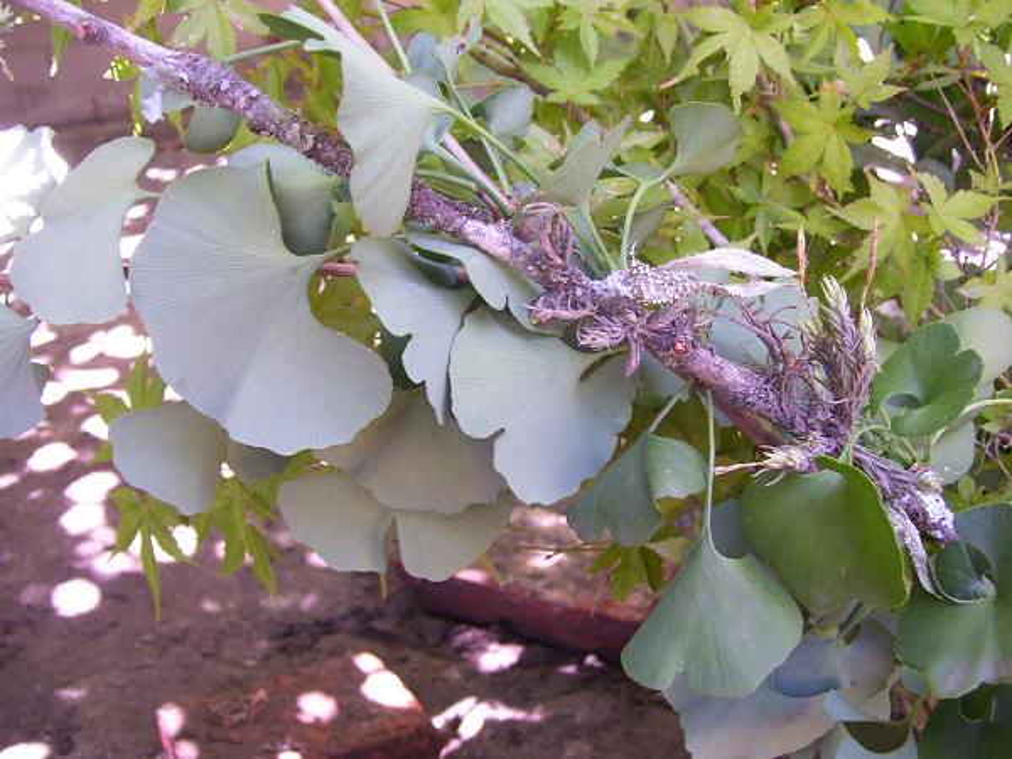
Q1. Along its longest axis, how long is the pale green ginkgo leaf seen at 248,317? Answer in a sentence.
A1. The real-world length of the pale green ginkgo leaf seen at 248,317 comes to approximately 8.7 centimetres.

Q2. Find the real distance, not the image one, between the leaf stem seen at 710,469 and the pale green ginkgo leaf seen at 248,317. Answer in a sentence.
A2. As the crow flies, the leaf stem seen at 710,469 to the pale green ginkgo leaf seen at 248,317 is 14.3 centimetres.

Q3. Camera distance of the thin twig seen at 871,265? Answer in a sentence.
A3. From the lens, the thin twig seen at 871,265 is about 56.1 centimetres away.

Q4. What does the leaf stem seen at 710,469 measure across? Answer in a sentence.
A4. The leaf stem seen at 710,469 is roughly 0.2 centimetres across.

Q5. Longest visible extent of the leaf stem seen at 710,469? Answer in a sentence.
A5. At its longest, the leaf stem seen at 710,469 measures roughly 4.6 centimetres.

